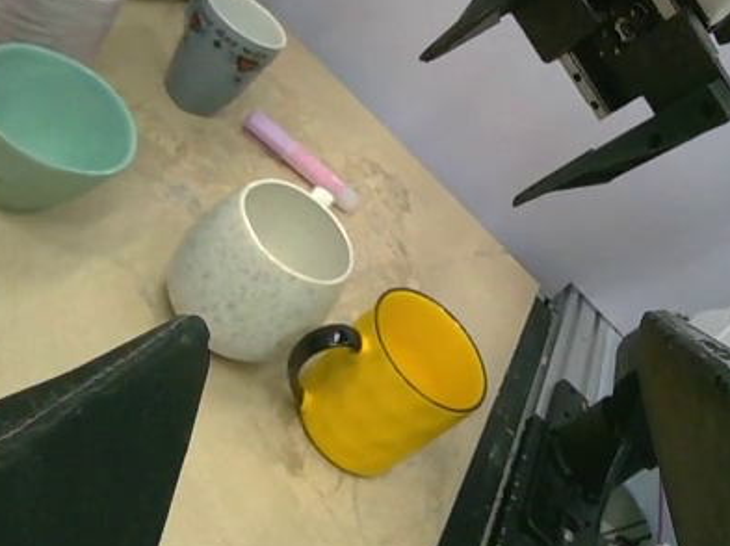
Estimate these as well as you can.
Q: right or left: where does the white cup at (257, 268) have to go to get to the yellow cup at (396, 377)? Answer in JSON.
A: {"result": "right"}
Q: Is the yellow cup at (396, 377) too broad to fit between fingers with a 0.2 m opening? Answer in JSON.
A: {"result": false}
Q: Starting at the yellow cup at (396, 377) in the picture, would you move down or up to reach the white cup at (257, 268)? Answer in JSON.
A: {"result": "up"}
